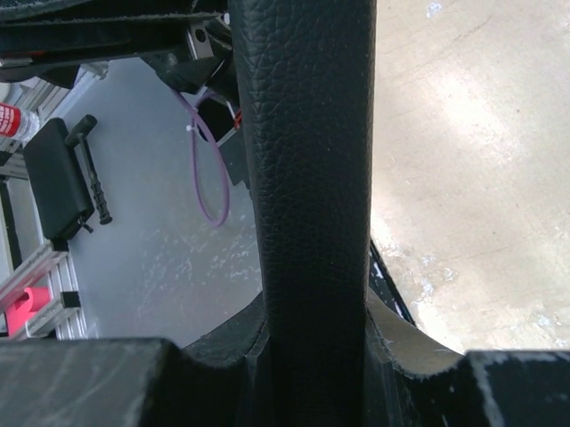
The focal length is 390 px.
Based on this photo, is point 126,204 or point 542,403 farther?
point 126,204

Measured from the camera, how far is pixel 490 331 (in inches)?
13.00

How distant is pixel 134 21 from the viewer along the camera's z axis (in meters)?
0.153

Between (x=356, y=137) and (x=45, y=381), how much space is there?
0.059 m

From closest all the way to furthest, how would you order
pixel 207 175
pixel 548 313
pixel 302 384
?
pixel 302 384 < pixel 548 313 < pixel 207 175

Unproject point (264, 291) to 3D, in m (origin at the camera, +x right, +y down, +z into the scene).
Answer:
(-0.004, 0.017, 0.086)

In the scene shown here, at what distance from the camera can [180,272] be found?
1.842 ft

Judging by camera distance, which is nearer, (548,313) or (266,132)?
(266,132)

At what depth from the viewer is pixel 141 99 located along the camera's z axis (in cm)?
66.6

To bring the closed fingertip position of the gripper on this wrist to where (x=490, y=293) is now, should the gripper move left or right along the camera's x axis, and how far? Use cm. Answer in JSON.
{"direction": "right", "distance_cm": 17.4}

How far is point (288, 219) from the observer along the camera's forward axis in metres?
0.078

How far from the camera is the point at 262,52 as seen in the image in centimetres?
6.9

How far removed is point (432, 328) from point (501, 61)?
0.267 meters

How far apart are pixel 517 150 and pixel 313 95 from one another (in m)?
0.338

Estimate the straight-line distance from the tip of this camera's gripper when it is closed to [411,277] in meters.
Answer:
0.260

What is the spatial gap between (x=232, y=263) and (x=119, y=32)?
380mm

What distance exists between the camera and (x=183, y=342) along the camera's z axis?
54.0 centimetres

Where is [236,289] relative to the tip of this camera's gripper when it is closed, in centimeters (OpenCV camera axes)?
(-7.4, 6.8, 35.0)

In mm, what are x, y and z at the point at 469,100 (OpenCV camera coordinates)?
(182, -112, 365)

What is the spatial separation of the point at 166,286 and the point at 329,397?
517mm

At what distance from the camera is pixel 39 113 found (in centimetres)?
86.8

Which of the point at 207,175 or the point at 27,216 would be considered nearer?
the point at 207,175

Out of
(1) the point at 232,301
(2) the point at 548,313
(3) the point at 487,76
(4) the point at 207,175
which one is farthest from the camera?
(4) the point at 207,175

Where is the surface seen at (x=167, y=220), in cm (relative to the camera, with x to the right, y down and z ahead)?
(-17.1, 1.0, 59.1)

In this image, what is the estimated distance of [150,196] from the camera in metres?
0.621

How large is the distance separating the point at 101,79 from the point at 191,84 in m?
0.404

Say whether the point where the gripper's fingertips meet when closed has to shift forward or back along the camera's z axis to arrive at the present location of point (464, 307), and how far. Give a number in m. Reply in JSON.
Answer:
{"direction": "forward", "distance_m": 0.199}
